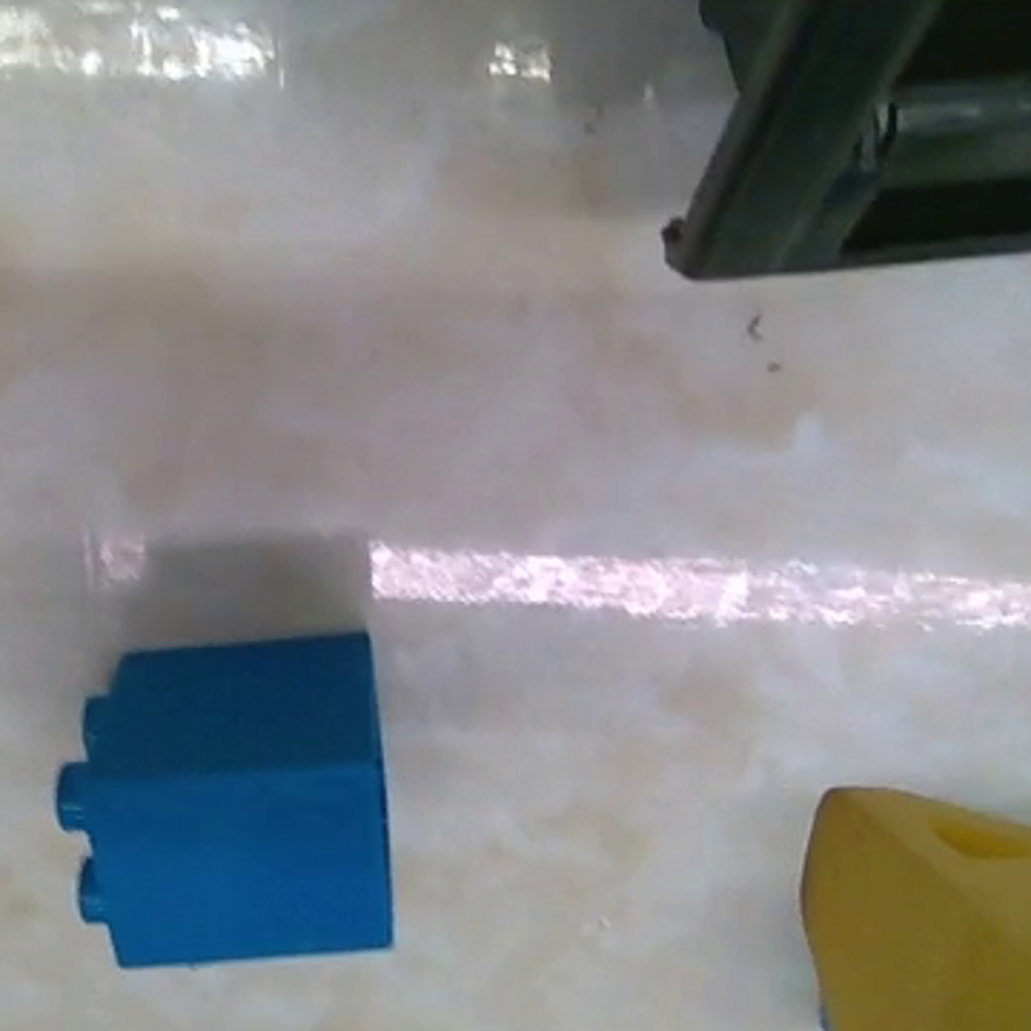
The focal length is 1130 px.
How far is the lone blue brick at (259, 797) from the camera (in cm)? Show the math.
Real size ≈ 4.3 cm
Endpoints: (58, 814), (383, 788)
Size in pixels = sqrt((383 - 58)^2 + (814 - 788)^2) = 326 px
Depth = focal length * real size / size in pixels = 1130 * 4.3 / 326 = 14.9 cm
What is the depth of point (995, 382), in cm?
15.8
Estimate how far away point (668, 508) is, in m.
0.165
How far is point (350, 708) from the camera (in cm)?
15.4
